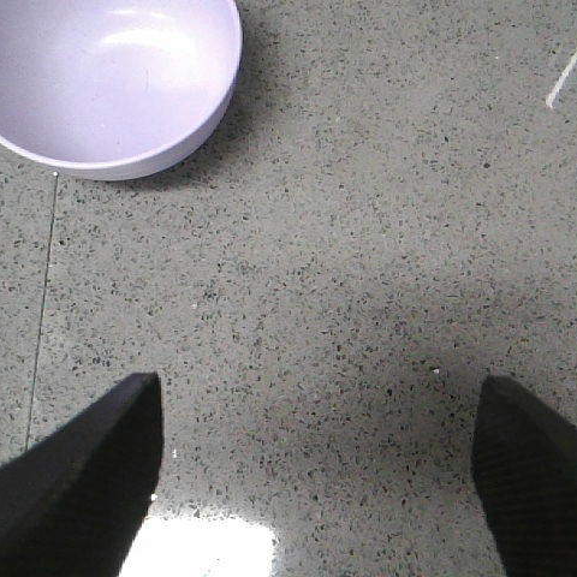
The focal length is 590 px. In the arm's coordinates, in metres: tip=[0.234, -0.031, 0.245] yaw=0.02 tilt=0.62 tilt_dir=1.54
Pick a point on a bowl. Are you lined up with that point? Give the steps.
Bowl: at (99, 89)
Where the gripper would land if it went straight down: (300, 417)
Error right in the picture ≈ -0.116 m
Error up in the picture ≈ 0.173 m
Picture right, in the arm's axes = (cos(yaw), sin(yaw)) = (cos(0.02), sin(0.02)) = (1.000, 0.020)
Picture up, in the arm's axes = (-sin(yaw), cos(yaw)) = (-0.020, 1.000)
Move = error right × picture right + error up × picture up = -0.116 × (1.000, 0.020) + 0.173 × (-0.020, 1.000) = (-0.119, 0.171) m
Goal = tip + move = (0.234, -0.031) + (-0.119, 0.171) = (0.115, 0.140) m
Length of the move = √((-0.119)² + 0.171²) = 0.208 m
Lined up (within 0.02 m)? 0.208 ≥ 0.02, so no
